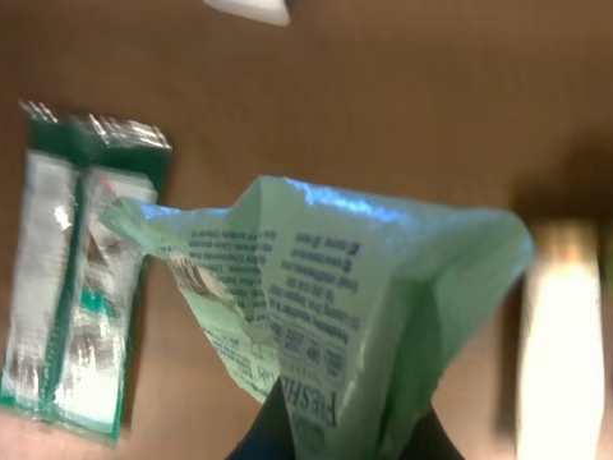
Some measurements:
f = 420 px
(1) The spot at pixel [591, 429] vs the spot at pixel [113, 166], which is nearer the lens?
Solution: The spot at pixel [591, 429].
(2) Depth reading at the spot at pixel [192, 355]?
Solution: Approx. 41.1 centimeters.
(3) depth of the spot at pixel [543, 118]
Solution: Approx. 32.7 centimeters.
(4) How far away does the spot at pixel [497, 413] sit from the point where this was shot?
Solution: Approx. 34.7 centimeters.
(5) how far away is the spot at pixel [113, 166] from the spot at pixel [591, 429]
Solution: Approx. 46.9 centimeters.
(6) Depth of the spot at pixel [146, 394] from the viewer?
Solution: Approx. 42.6 centimeters.
